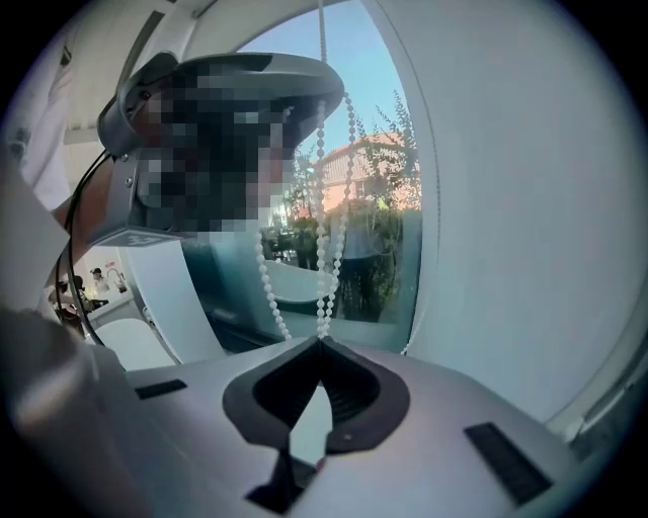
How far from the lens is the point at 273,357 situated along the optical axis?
0.070 metres

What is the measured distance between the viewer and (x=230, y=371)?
0.174ft

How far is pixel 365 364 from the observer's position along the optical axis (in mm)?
67

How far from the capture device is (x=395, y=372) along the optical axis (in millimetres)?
58

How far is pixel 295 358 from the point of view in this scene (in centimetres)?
7.3

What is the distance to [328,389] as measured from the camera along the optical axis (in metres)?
0.088

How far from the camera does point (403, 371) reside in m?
0.057

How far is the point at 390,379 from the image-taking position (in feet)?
0.175

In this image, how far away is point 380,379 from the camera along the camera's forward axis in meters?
0.055
